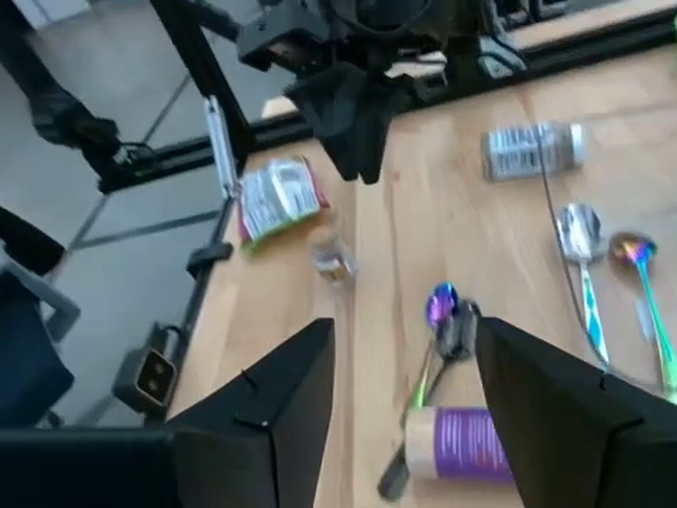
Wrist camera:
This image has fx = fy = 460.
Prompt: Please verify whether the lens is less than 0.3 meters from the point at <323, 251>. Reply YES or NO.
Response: NO

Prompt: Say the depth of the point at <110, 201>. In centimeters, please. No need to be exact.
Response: ~267 centimeters

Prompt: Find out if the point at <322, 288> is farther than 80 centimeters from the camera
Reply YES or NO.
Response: NO

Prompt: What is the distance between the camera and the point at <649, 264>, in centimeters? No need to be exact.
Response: ~38 centimeters

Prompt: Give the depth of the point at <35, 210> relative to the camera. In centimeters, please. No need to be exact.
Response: ~286 centimeters

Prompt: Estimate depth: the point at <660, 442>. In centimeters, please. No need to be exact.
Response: ~5 centimeters

